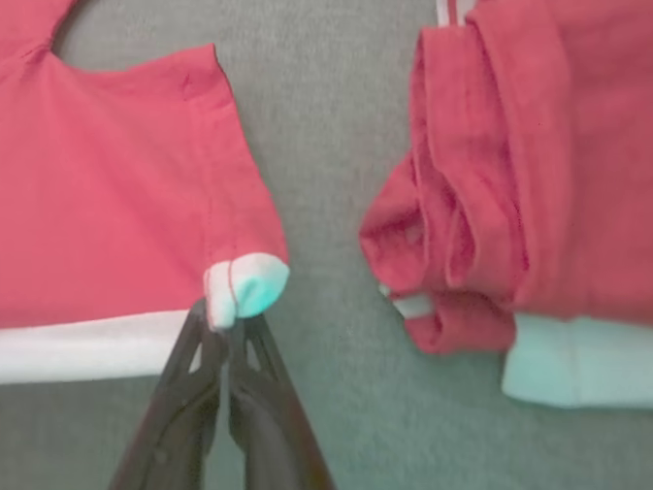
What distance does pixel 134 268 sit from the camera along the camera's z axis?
166mm

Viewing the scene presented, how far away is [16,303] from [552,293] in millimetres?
173

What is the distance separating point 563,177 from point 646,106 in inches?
1.57

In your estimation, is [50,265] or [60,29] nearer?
[50,265]

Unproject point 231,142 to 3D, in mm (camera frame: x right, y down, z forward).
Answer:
(-37, -40, 185)

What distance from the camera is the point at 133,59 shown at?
0.227 meters

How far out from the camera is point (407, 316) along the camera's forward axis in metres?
0.169

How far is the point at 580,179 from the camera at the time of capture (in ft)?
0.504

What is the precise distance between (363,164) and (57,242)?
0.125 meters

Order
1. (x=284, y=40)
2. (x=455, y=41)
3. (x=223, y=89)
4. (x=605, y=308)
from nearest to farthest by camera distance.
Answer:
(x=605, y=308), (x=455, y=41), (x=223, y=89), (x=284, y=40)

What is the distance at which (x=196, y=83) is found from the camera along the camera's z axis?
8.08 inches

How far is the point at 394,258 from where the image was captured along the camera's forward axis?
16.7 cm

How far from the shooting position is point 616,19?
169 mm

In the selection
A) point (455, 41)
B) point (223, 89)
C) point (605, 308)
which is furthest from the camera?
point (223, 89)

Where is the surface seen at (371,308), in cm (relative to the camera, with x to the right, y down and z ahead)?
(1.5, 2.3, 17.7)

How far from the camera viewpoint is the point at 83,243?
17.2cm

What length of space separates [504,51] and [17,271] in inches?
7.23

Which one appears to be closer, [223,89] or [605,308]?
[605,308]

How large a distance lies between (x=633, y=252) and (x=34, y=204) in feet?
0.679

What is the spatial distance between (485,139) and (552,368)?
73mm

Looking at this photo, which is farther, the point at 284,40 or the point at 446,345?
the point at 284,40

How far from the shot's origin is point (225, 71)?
22.2 cm

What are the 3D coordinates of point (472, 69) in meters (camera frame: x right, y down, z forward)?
(0.044, -0.055, 0.167)
